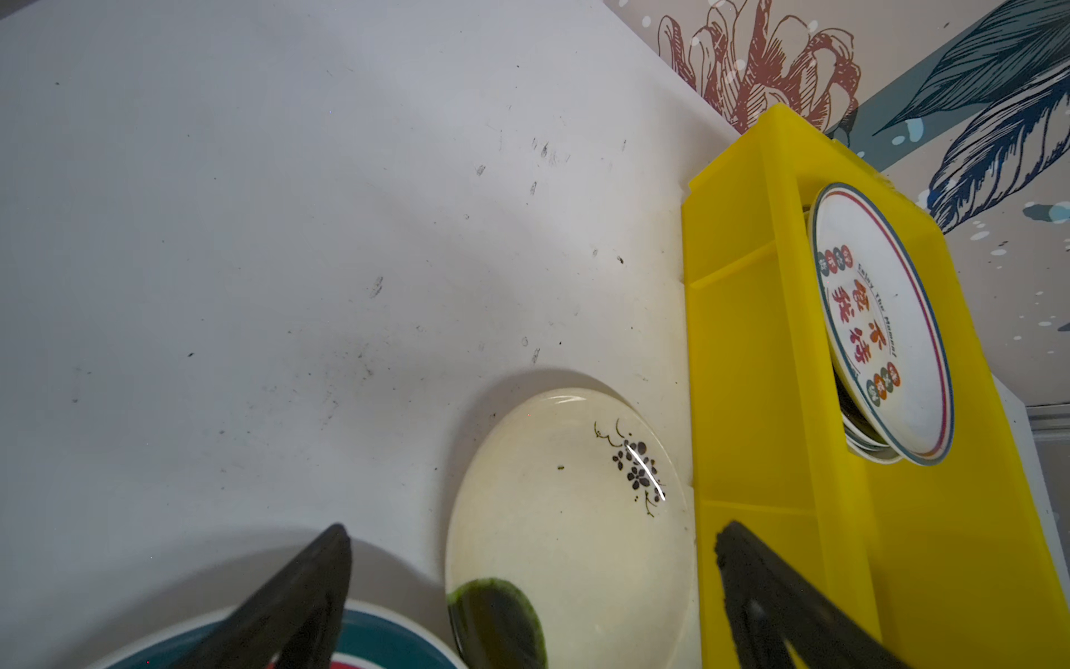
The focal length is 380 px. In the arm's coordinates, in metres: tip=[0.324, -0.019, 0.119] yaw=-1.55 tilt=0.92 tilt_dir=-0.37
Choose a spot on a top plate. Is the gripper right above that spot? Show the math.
Top plate: at (889, 358)
Where the gripper would land: (428, 512)
Error right in the picture ≈ 0.343 m
Error up in the picture ≈ 0.098 m
Picture right, in the arm's axes = (cos(yaw), sin(yaw)) = (cos(-1.55), sin(-1.55)) = (0.021, -1.000)
Picture up, in the arm's axes = (-sin(yaw), cos(yaw)) = (1.000, 0.021)
Move = error right * picture right + error up * picture up = 0.343 * (0.021, -1.000) + 0.098 * (1.000, 0.021) = (0.105, -0.341) m
Target = tip + move = (0.324, -0.019) + (0.105, -0.341) = (0.429, -0.360) m
Distance to move = sqrt(0.105^2 + (-0.341)^2) = 0.357 m
Lined up (within 0.02 m)? 0.357 >= 0.02, so no
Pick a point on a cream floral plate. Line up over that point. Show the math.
Cream floral plate: at (570, 544)
Where the gripper would land: (428, 512)
Error right in the picture ≈ 0.079 m
Error up in the picture ≈ -0.018 m
Picture right, in the arm's axes = (cos(yaw), sin(yaw)) = (cos(-1.55), sin(-1.55)) = (0.021, -1.000)
Picture up, in the arm's axes = (-sin(yaw), cos(yaw)) = (1.000, 0.021)
Move = error right * picture right + error up * picture up = 0.079 * (0.021, -1.000) + (-0.018) * (1.000, 0.021) = (-0.016, -0.079) m
Target = tip + move = (0.324, -0.019) + (-0.016, -0.079) = (0.308, -0.098) m
Distance to move = sqrt((-0.016)^2 + (-0.079)^2) = 0.081 m
Lined up before moving (within 0.02 m)? 0.081 >= 0.02, so no
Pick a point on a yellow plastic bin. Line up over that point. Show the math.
Yellow plastic bin: at (919, 544)
Where the gripper would land: (428, 512)
Error right in the picture ≈ 0.369 m
Error up in the picture ≈ -0.032 m
Picture right, in the arm's axes = (cos(yaw), sin(yaw)) = (cos(-1.55), sin(-1.55)) = (0.021, -1.000)
Picture up, in the arm's axes = (-sin(yaw), cos(yaw)) = (1.000, 0.021)
Move = error right * picture right + error up * picture up = 0.369 * (0.021, -1.000) + (-0.032) * (1.000, 0.021) = (-0.024, -0.370) m
Target = tip + move = (0.324, -0.019) + (-0.024, -0.370) = (0.300, -0.389) m
Distance to move = sqrt((-0.024)^2 + (-0.370)^2) = 0.371 m
Lined up before moving (within 0.02 m)? 0.371 >= 0.02, so no
